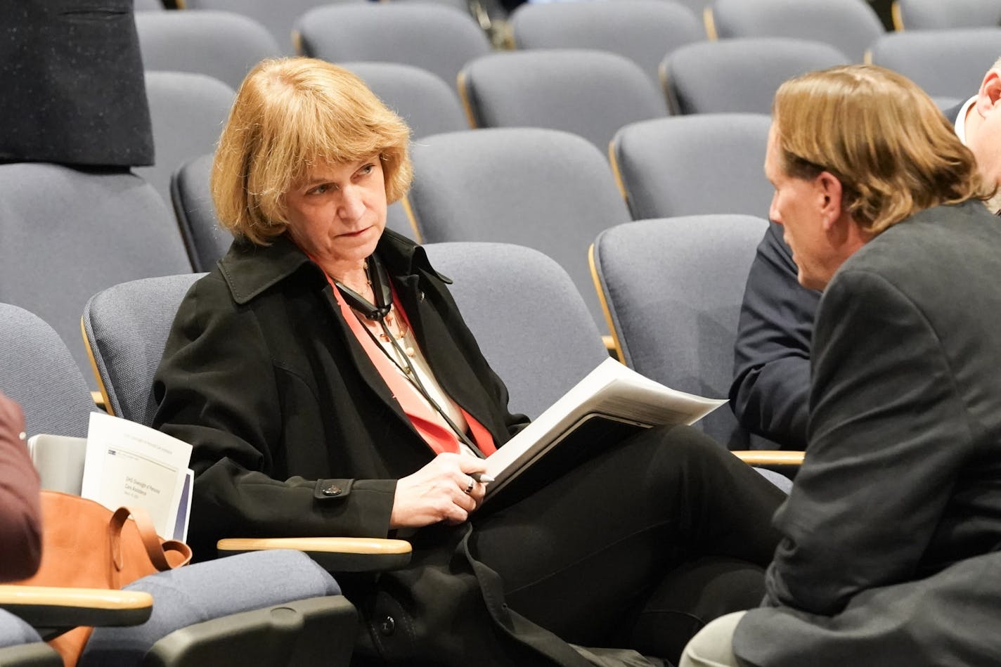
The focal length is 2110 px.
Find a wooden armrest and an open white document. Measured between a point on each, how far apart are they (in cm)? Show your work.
Wooden armrest: pixel (333, 551), depth ≈ 225.4 cm
Open white document: pixel (597, 417), depth ≈ 236.3 cm
Gap across the image ≈ 31.8 cm
Depth gap = 236.3 - 225.4 = 10.9 cm
Distance = √(gap across the image² + depth gap²) = √(31.8² + 10.9²) = 33.6 cm
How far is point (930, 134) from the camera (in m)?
2.107
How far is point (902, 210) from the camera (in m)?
2.104
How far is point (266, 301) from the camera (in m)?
2.466
